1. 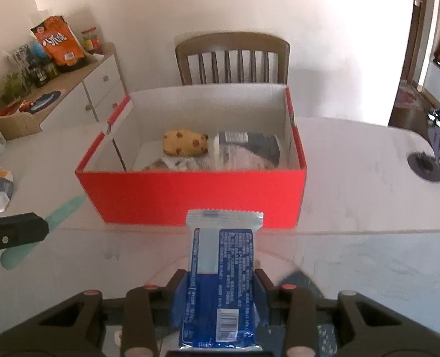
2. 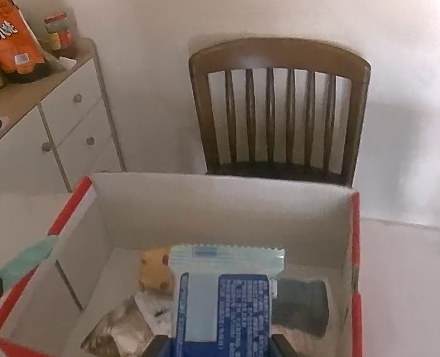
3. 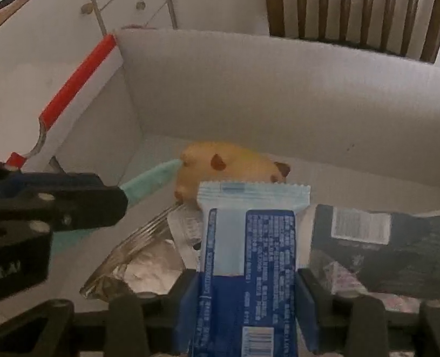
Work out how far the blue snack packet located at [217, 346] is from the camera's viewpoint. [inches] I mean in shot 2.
around 5.2 inches
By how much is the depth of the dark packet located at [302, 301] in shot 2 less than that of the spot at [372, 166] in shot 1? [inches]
3.9 inches
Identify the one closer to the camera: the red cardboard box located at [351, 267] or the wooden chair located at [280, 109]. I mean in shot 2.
the red cardboard box
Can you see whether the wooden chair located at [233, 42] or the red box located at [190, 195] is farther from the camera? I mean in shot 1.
the wooden chair
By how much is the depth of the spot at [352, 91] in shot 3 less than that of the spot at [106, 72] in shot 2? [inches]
36.3 inches
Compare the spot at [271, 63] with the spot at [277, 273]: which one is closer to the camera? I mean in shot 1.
the spot at [277, 273]
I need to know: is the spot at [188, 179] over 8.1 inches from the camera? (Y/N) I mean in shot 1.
Y
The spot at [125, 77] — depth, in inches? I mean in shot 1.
around 46.8 inches
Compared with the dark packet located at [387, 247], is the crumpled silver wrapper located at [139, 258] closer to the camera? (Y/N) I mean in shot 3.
N
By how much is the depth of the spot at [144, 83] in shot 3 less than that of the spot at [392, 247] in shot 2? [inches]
5.7 inches
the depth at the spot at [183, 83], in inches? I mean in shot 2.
around 45.4 inches
